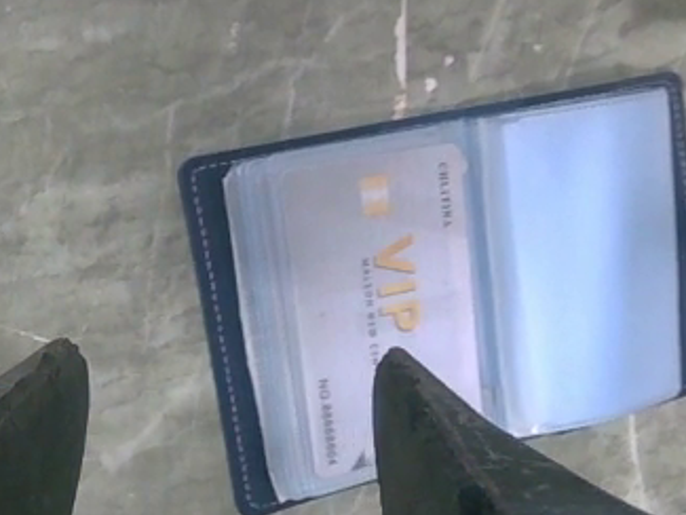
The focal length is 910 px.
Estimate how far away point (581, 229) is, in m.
0.264
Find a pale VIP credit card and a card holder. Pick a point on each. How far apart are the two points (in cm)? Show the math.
Pale VIP credit card: pixel (376, 207), depth ≈ 24.6 cm
Card holder: pixel (594, 239), depth ≈ 26.5 cm
Difference across the image ≈ 6.6 cm
Depth difference = 26.5 − 24.6 = 1.9 cm
Distance = √(difference across the image² + depth difference²) = √(6.6² + 1.9²) = 6.9 cm
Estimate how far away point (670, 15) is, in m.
0.279
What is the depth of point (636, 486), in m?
0.300
